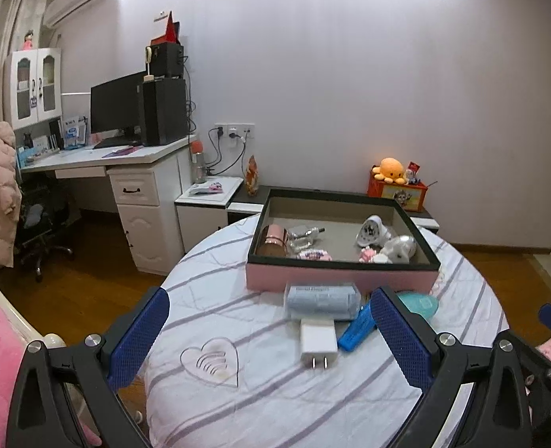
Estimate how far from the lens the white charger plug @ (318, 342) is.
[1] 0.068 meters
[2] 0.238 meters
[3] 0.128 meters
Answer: [2] 0.238 meters
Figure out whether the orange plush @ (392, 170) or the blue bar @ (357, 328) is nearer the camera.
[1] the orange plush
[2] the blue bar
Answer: [2] the blue bar
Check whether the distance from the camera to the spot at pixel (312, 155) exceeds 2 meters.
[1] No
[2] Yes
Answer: [1] No
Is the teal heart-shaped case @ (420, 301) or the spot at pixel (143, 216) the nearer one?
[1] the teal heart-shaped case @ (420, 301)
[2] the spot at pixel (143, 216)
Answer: [1] the teal heart-shaped case @ (420, 301)
